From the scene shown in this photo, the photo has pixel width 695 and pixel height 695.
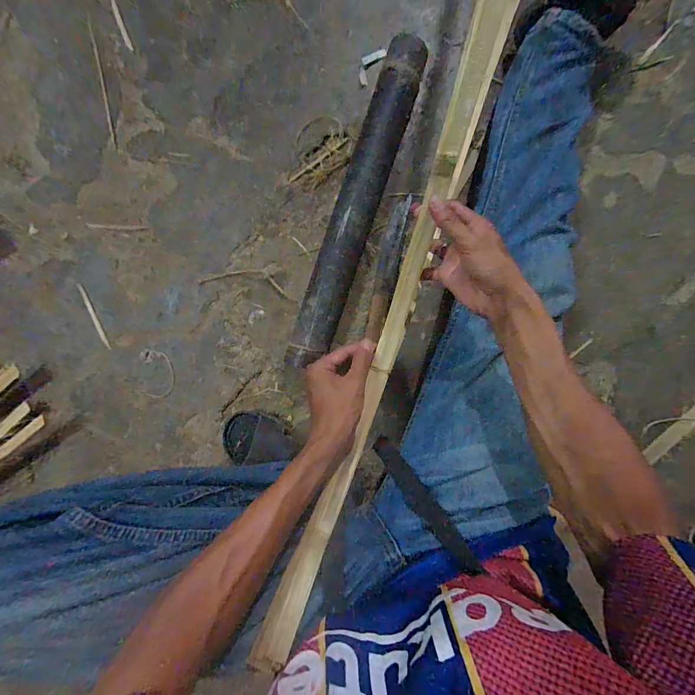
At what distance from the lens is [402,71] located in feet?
1.88

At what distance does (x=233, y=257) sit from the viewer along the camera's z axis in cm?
63.3

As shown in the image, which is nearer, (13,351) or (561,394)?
(561,394)

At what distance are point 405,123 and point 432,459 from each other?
0.56 meters

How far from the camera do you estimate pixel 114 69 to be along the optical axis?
630mm

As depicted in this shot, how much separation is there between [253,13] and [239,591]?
0.87 meters

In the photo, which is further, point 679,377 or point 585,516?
point 679,377

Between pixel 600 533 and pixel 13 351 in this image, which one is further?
pixel 13 351

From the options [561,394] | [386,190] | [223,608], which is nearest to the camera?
[223,608]

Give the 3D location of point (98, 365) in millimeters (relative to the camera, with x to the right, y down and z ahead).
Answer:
(-453, 33, 643)

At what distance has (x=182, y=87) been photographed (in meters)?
0.63

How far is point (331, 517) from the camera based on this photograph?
391mm

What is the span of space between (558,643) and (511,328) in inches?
9.86

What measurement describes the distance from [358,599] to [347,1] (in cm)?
90.9

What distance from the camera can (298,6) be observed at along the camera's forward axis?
2.046 ft

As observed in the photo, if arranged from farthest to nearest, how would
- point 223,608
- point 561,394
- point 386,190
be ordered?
point 386,190 → point 561,394 → point 223,608

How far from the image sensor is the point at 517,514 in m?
0.39

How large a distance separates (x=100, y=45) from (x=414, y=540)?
0.93 meters

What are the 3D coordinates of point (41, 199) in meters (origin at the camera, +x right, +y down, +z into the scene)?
(-0.559, -0.271, 0.644)

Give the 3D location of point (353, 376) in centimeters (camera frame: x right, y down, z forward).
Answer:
(0.6, 3.4, 40.6)

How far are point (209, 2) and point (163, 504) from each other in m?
0.82

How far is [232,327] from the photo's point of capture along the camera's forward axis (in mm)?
642

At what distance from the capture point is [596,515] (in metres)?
0.30
